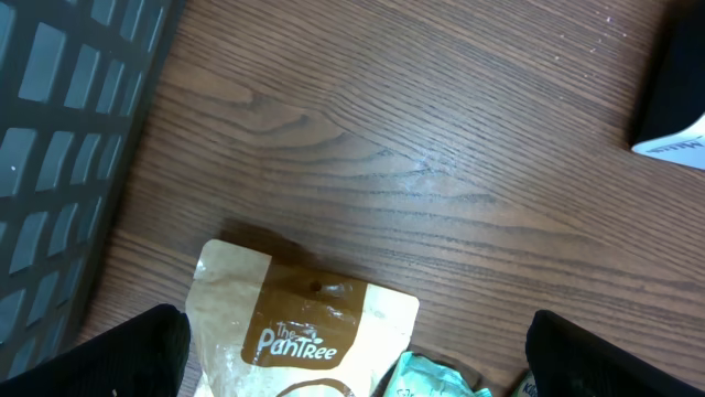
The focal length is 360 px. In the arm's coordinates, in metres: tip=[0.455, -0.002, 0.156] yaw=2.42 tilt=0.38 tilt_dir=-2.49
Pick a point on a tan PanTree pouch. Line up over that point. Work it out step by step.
Tan PanTree pouch: pixel (302, 330)
Where the gripper would land: (334, 228)
Error right in the image ≈ -0.021 m
Error up in the image ≈ -0.060 m
Image right, in the arm's axes = (cos(yaw), sin(yaw)) = (cos(2.42), sin(2.42)) = (-0.751, 0.661)
Image up, in the arm's axes = (-sin(yaw), cos(yaw)) = (-0.661, -0.751)
Move = error right × image right + error up × image up = -0.021 × (-0.751, 0.661) + (-0.060) × (-0.661, -0.751) = (0.055, 0.031) m
Goal = tip + move = (0.455, -0.002) + (0.055, 0.031) = (0.510, 0.029) m
Distance to move = √(0.055² + 0.031²) = 0.063 m
Lined up already (within 0.02 m)? 0.063 ≥ 0.02, so no
